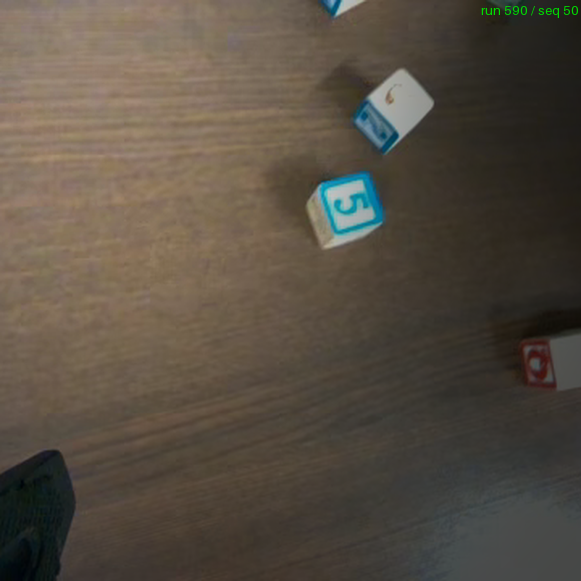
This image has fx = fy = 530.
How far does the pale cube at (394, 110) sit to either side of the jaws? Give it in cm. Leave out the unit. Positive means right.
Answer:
3.6
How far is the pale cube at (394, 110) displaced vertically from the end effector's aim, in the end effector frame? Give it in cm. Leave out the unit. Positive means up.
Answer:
3.3
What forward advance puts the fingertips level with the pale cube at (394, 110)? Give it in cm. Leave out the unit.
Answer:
24.3
